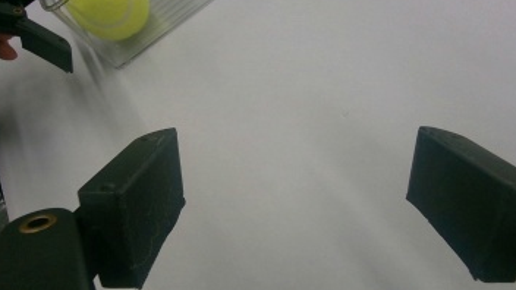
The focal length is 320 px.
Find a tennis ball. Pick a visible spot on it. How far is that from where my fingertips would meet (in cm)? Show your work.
Where the fingertips would meet: pixel (298, 172), depth ≈ 11.2 cm
Tennis ball: pixel (109, 6), depth ≈ 26.0 cm
Ahead = object depth - fingertip depth = 26.0 - 11.2 = 14.8 cm
Right of the fingertips ≈ -14.4 cm
Down from the fingertips ≈ -12.7 cm
Total distance = sqrt(ahead^2 + right^2 + down^2) = sqrt(14.8^2 + (-14.4)^2 + (-12.7)^2) = 24.2 cm
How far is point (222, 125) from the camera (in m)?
0.233
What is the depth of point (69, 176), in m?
0.257
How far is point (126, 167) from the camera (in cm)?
7.6
